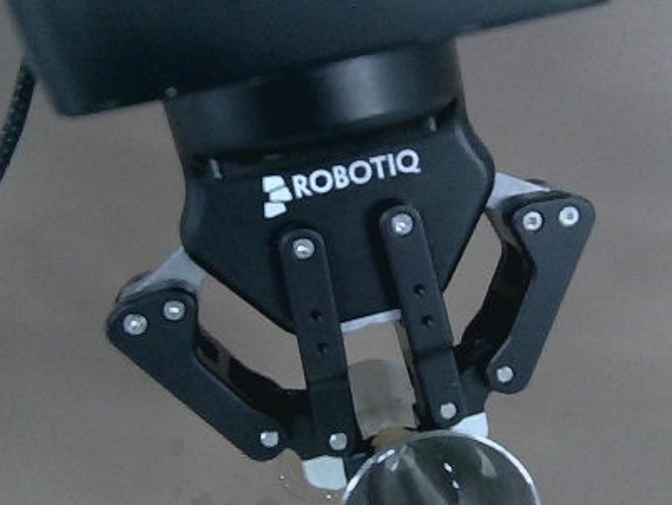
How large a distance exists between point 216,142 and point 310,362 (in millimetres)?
64

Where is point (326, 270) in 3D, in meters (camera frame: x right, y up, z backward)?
(-0.002, -0.005, -0.203)

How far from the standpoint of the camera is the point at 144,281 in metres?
0.21

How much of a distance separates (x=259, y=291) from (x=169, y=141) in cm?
24.6

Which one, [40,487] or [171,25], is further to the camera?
[40,487]

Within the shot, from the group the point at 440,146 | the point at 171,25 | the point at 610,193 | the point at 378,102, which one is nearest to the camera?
the point at 171,25

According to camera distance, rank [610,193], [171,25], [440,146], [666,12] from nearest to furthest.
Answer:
[171,25] → [440,146] → [610,193] → [666,12]

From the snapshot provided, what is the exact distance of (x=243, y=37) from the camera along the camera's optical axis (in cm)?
11.8

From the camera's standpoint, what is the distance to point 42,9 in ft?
0.37

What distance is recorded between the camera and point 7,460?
1.222 feet

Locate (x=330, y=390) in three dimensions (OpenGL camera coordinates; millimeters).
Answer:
(-2, -39, -214)

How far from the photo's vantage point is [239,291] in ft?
0.69

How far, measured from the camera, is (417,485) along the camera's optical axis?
0.21 metres

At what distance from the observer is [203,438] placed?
1.243 ft

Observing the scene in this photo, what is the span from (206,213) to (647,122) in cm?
33.8

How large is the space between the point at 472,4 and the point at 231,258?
0.11 m

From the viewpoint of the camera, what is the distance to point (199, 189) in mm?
199

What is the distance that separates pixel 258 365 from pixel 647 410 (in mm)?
204

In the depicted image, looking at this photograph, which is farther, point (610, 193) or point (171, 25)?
point (610, 193)

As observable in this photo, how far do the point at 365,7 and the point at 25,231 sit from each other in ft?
1.11

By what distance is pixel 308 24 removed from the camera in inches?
4.67

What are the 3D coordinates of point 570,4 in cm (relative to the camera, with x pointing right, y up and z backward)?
(3.7, 3.9, -12.2)

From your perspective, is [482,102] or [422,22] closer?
[422,22]
